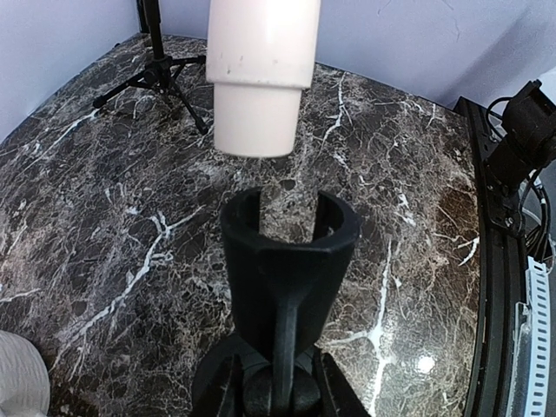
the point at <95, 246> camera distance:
263 millimetres
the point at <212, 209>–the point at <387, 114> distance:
298 millimetres
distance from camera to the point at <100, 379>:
194 millimetres
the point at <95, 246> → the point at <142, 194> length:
77 millimetres
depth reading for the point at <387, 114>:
412 millimetres
